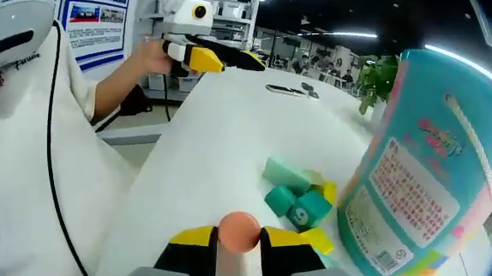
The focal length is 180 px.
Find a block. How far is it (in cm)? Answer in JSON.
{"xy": [281, 199], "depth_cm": 17.8}
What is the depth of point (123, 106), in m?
1.974
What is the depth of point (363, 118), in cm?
65.4
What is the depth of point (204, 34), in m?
0.271
